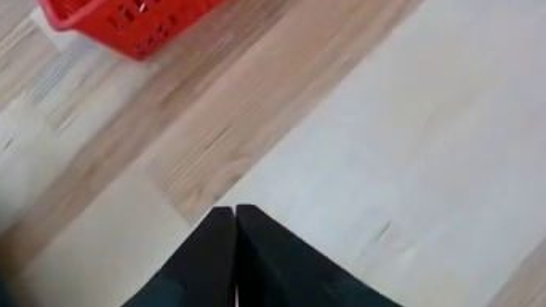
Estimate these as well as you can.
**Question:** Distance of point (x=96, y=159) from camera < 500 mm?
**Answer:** yes

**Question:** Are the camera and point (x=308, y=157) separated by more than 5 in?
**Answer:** yes

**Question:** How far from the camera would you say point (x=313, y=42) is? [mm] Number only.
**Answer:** 230

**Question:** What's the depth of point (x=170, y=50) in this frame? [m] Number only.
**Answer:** 0.25

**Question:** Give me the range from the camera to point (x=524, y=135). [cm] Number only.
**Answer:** 20

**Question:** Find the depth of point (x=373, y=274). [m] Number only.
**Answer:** 0.19

